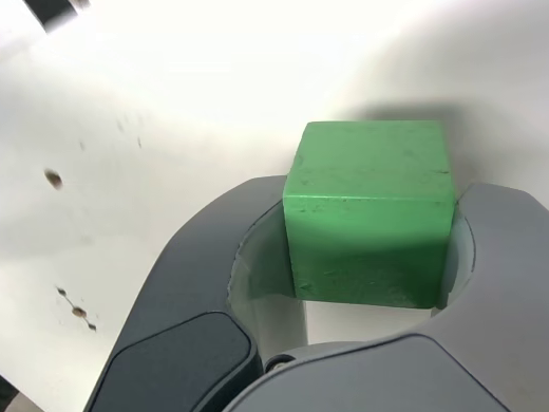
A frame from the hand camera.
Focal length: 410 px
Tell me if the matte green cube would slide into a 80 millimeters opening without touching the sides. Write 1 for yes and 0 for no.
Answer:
1
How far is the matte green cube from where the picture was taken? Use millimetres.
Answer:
95 millimeters
